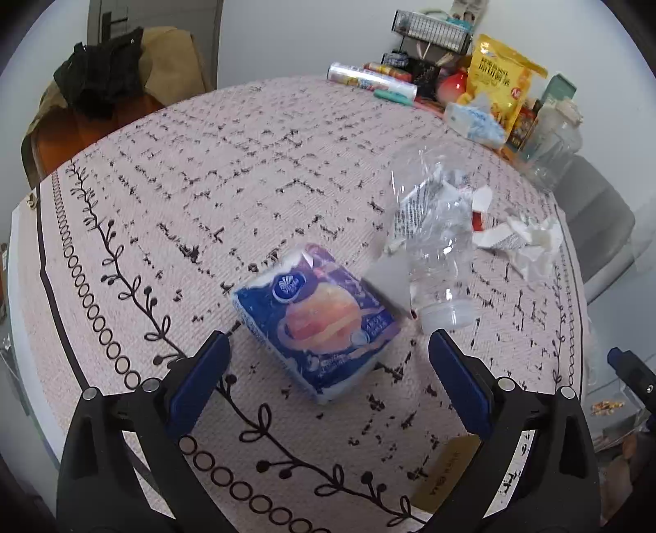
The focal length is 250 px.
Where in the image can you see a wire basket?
(431, 27)

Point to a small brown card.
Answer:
(444,477)

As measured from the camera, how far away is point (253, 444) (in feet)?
0.292

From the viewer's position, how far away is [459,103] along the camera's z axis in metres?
0.512

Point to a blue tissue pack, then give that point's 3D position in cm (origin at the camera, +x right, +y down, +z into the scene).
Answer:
(315, 320), at (-0.5, 2.7, 11.5)

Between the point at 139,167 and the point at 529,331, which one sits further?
the point at 139,167

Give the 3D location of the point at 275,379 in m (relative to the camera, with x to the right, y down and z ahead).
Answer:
(-0.025, 0.057, 0.111)

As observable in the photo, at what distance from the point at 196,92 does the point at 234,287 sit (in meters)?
0.572

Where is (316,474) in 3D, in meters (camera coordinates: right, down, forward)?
(-0.005, 0.097, 0.085)

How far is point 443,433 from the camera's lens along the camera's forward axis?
0.104 meters

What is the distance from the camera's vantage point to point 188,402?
6.8 centimetres

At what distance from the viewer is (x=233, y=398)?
101mm

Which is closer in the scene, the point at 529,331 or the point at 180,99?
the point at 529,331

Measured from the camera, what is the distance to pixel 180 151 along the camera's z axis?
20.8cm

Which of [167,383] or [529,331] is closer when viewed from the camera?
[167,383]

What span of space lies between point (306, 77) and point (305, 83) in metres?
0.081

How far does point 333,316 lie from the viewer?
11.8cm

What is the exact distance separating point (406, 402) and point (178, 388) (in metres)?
0.108

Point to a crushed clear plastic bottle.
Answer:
(434, 242)

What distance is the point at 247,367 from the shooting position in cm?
11.2

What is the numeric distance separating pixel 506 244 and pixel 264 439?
0.238 meters
